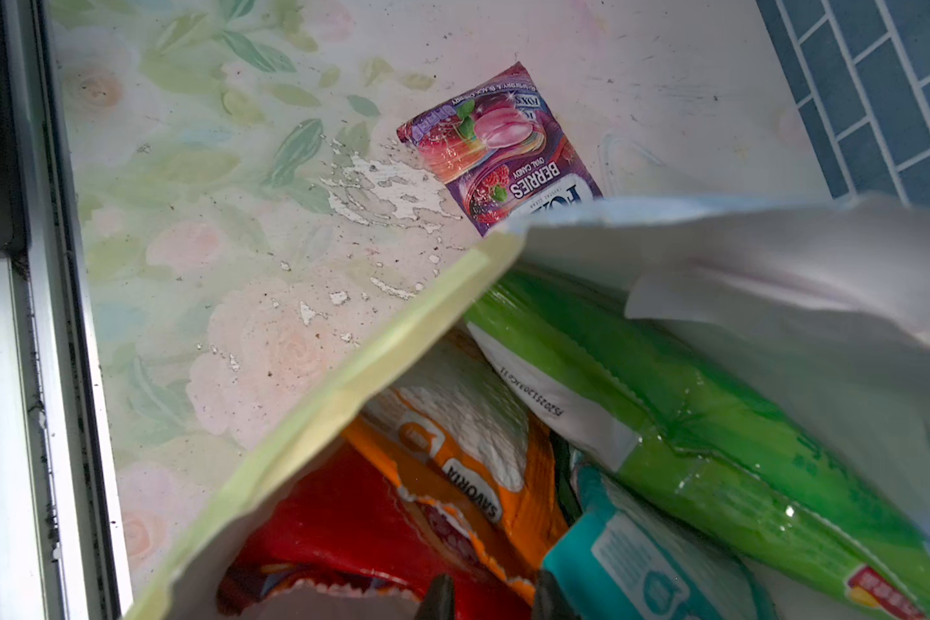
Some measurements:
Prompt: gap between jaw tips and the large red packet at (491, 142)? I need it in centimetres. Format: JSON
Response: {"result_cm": 36.3}

